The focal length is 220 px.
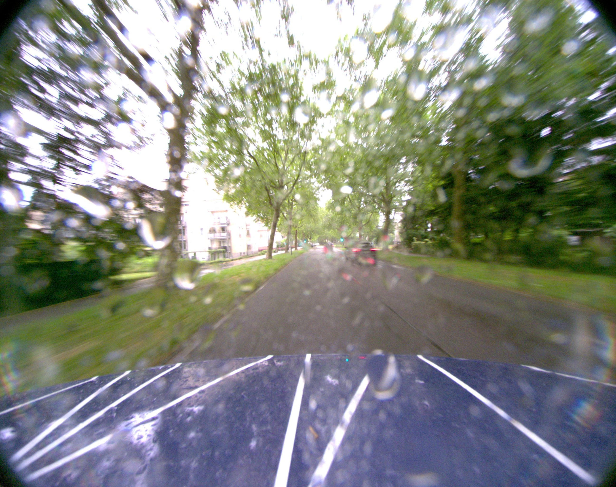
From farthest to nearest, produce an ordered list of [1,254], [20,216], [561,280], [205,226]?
[205,226]
[20,216]
[1,254]
[561,280]

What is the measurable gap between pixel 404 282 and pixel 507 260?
1378 cm

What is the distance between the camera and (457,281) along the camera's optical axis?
8.23 meters

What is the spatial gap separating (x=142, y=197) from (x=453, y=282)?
50.8ft

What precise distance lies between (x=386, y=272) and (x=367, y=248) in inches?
113

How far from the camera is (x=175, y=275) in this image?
6.80 meters

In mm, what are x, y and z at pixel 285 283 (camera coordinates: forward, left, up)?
(9227, 1030, -1609)

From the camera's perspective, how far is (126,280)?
523 inches

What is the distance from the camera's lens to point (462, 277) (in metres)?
8.29

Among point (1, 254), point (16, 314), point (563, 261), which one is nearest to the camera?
point (16, 314)

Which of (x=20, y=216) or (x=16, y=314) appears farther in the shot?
(x=20, y=216)

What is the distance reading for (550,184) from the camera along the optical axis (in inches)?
564

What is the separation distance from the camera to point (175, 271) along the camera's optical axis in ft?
22.2

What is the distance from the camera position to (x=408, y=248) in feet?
118

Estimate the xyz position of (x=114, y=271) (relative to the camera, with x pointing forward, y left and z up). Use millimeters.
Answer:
(11822, 10622, -1415)

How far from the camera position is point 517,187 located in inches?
583

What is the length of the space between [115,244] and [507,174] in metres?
22.4

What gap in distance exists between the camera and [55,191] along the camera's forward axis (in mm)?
9657

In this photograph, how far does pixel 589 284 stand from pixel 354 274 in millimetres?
7301

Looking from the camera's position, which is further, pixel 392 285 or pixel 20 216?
pixel 20 216

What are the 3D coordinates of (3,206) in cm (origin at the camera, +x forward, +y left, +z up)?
(721, 1019, 131)

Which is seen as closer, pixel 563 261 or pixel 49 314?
pixel 49 314

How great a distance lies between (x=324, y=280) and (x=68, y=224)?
1503 cm
